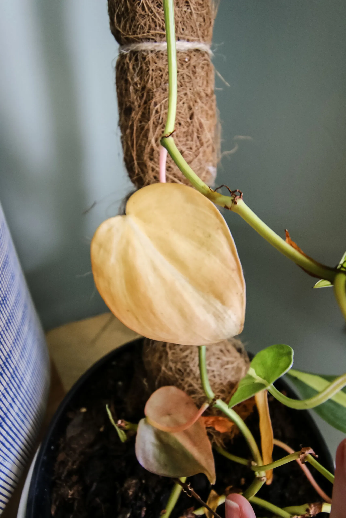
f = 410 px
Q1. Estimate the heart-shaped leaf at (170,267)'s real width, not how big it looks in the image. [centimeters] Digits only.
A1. 7.7

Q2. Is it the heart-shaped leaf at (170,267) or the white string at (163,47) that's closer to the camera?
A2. heart-shaped leaf

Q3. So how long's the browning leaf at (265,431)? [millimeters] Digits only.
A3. 59

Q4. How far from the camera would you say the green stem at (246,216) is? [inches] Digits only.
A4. 7.4

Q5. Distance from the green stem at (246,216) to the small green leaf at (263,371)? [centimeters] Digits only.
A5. 9.5

